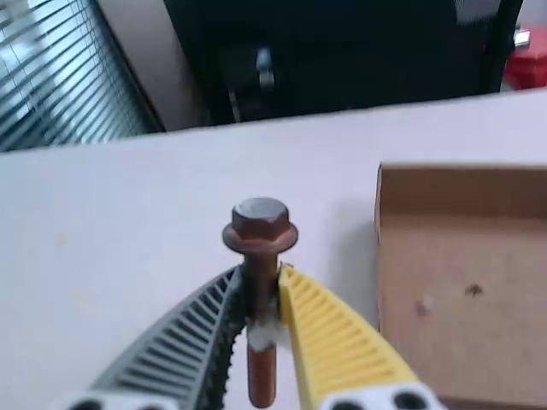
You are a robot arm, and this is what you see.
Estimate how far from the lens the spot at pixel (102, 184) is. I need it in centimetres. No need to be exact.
35 cm
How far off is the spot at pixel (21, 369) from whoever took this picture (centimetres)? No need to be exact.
23 cm
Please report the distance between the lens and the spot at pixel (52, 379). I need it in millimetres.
218 mm
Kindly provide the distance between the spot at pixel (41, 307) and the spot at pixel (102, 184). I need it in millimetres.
126 mm
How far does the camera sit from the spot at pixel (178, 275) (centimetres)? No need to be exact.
26 cm
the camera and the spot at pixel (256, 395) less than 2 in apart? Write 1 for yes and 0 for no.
0
